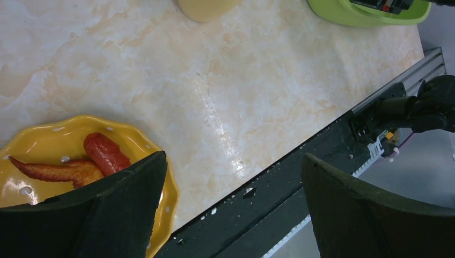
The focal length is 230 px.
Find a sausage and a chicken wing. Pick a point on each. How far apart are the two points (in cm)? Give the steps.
Sausage: at (105, 152), depth ~ 24.2 cm
Chicken wing: at (56, 170), depth ~ 23.2 cm
Offset across the image ~ 4.8 cm
Depth offset = 24.2 - 23.2 = 1.0 cm
Straight-line distance = sqrt(offset across the image**2 + depth offset**2) = sqrt(4.8**2 + 1.0**2) = 4.9 cm
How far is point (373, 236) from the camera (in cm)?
7.2
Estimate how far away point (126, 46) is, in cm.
28.3
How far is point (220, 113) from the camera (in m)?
0.340
